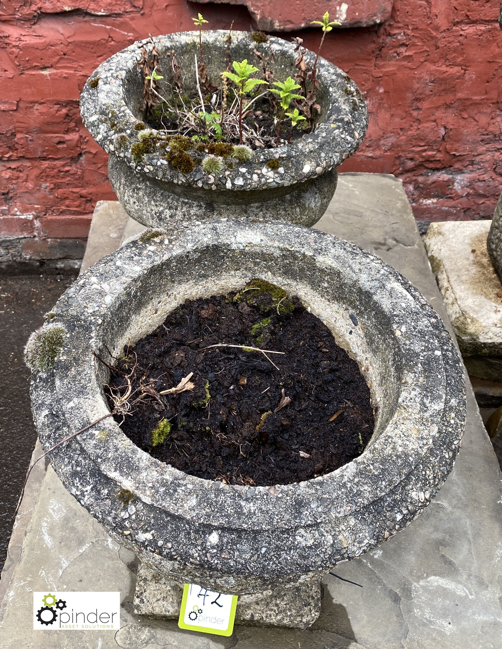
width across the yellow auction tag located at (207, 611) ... 0.06 m
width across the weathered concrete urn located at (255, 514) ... 0.45 m
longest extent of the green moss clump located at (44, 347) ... 0.06 m
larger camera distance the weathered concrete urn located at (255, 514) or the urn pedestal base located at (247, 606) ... the urn pedestal base
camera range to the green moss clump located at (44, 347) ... 0.83 m
